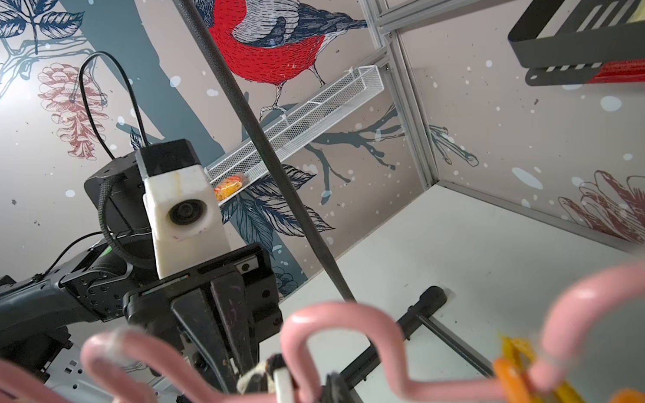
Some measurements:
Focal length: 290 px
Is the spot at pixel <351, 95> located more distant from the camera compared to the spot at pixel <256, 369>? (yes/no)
Yes.
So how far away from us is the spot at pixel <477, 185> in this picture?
783 millimetres.
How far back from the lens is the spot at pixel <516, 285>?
538 millimetres.
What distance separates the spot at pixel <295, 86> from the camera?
701 millimetres.
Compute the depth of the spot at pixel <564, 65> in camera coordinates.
347 millimetres.
